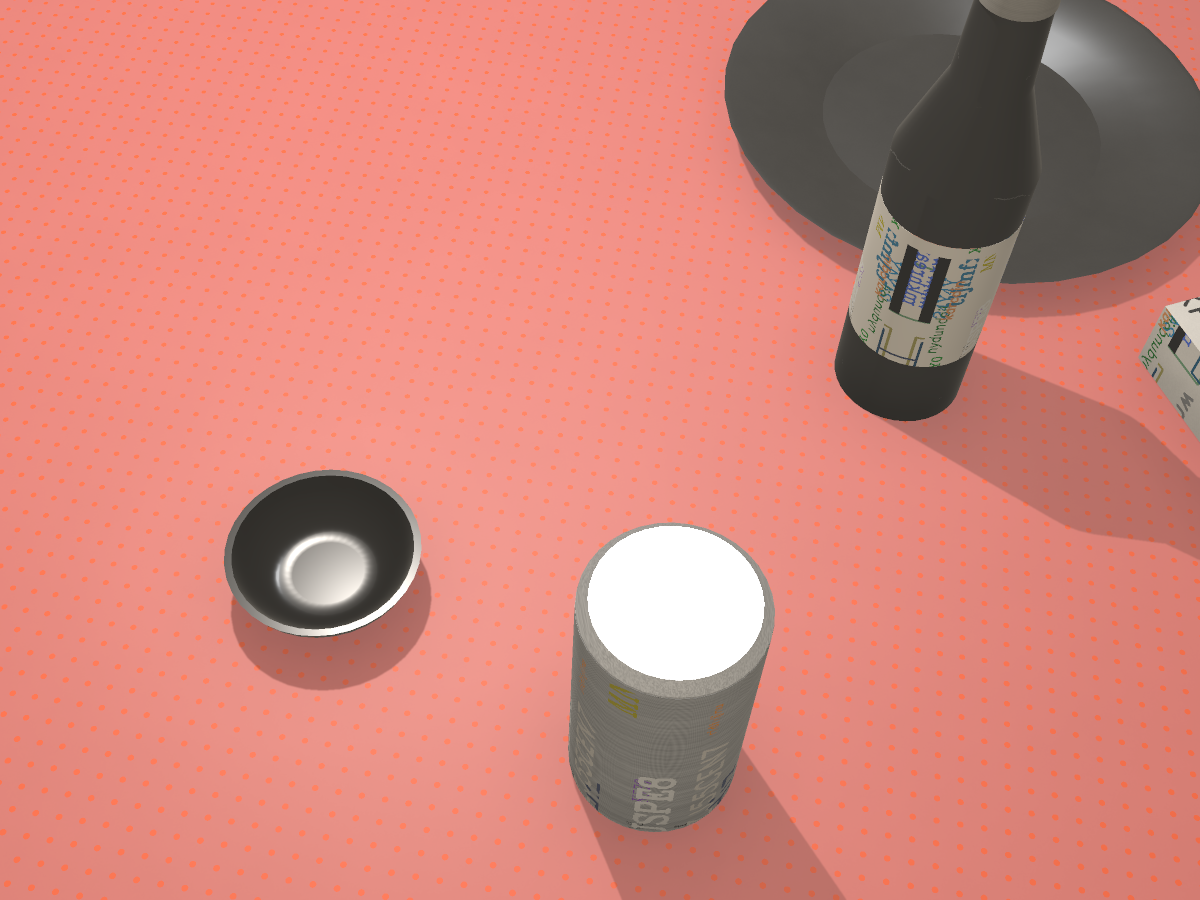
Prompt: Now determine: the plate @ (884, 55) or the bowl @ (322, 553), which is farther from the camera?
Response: plate

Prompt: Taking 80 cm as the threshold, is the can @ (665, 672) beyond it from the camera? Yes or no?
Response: No.

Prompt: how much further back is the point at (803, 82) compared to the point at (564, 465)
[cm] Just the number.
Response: 14.7

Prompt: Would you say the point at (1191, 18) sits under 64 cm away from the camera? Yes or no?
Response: No.

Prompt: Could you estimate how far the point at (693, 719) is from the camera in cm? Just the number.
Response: 47.7

